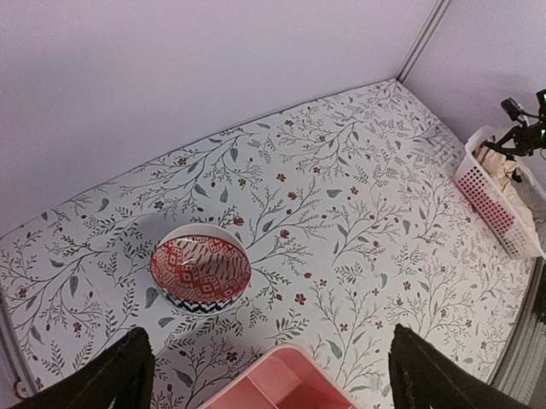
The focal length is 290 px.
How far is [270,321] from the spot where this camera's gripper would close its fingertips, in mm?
306

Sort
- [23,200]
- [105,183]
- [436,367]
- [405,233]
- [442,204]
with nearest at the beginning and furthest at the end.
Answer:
[436,367] < [23,200] < [105,183] < [405,233] < [442,204]

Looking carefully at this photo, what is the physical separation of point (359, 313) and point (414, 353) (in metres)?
0.368

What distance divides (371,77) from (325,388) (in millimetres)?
775

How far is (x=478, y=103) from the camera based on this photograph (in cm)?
68.7

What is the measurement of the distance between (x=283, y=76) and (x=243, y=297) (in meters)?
0.403

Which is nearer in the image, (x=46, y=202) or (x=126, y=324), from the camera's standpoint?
(x=126, y=324)

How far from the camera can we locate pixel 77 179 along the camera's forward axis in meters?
0.379

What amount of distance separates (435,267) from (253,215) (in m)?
0.357

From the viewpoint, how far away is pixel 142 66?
31.9 cm

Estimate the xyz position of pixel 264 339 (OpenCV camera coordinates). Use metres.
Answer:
(-0.009, 0.188, 0.362)

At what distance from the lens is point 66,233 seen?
0.367 m

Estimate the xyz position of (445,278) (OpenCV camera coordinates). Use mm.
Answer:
(336, 149, 476)

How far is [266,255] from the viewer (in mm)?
429

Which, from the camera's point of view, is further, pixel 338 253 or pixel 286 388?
pixel 338 253

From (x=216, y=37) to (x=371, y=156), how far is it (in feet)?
1.312

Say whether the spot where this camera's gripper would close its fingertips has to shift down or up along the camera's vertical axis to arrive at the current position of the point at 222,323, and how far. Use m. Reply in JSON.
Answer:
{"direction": "down", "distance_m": 0.113}

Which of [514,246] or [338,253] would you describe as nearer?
[338,253]

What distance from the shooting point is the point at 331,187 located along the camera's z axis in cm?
52.4

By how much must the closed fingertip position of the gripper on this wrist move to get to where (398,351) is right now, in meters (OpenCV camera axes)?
(0.044, 0.001, -0.008)

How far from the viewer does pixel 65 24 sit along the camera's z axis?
208 millimetres

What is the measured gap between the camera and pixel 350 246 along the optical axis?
0.468 meters

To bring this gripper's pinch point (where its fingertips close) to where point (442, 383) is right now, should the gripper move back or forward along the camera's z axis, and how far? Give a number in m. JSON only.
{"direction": "back", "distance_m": 0.037}

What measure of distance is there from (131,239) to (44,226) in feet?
0.510

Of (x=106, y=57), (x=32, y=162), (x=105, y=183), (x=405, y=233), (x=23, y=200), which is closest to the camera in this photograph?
(x=106, y=57)

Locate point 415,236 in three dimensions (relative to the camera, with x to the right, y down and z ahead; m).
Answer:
(0.278, 0.069, 0.511)

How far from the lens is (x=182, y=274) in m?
0.355
